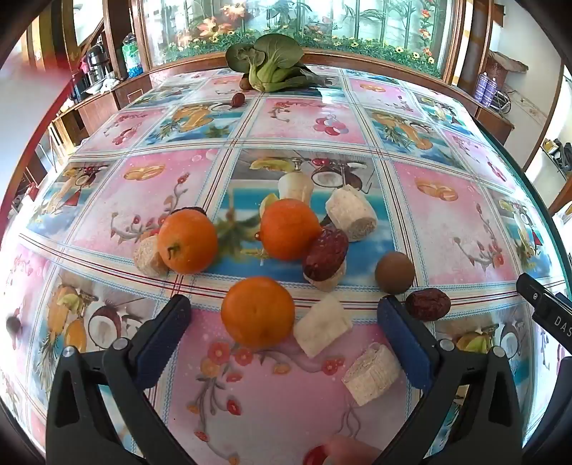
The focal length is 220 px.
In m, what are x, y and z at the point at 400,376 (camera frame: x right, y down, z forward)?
(0.061, 0.074, 0.087)

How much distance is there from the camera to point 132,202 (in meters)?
0.158

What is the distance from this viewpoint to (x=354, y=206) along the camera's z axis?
0.402 ft

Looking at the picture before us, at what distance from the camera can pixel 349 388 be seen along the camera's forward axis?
0.280 ft

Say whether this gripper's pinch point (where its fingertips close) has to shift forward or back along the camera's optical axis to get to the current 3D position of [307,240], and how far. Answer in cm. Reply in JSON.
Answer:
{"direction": "back", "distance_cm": 2.2}

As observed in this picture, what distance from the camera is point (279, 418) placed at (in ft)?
0.254

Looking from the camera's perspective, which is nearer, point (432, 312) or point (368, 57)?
point (432, 312)

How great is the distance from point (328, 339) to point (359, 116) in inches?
10.82

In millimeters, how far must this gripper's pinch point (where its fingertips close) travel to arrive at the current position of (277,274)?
15

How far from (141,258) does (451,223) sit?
0.763 ft

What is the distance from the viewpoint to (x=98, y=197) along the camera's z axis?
166 millimetres

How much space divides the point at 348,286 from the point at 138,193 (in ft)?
0.611

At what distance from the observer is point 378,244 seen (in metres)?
0.135

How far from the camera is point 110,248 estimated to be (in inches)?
5.17

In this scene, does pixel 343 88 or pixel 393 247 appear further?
pixel 343 88

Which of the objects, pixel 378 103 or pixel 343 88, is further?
pixel 343 88

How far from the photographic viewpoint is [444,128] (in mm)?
270

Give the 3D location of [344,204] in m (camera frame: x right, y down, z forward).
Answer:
(0.036, -0.019, 0.126)

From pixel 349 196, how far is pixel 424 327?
84mm

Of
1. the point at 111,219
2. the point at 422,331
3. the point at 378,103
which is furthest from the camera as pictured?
the point at 378,103

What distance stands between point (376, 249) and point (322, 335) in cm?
6.9

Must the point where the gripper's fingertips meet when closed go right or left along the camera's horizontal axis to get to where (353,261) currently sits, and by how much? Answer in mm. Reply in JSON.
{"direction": "right", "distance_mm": 42}

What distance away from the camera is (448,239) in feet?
0.452

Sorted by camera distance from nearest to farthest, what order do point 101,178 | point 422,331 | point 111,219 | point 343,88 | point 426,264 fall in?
point 422,331, point 426,264, point 111,219, point 101,178, point 343,88

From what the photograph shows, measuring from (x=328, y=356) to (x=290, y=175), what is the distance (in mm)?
134

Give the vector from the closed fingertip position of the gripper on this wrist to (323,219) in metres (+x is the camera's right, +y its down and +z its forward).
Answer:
(0.027, -0.046, 0.017)

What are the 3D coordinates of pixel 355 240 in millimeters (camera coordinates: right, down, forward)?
(45, 3, 135)
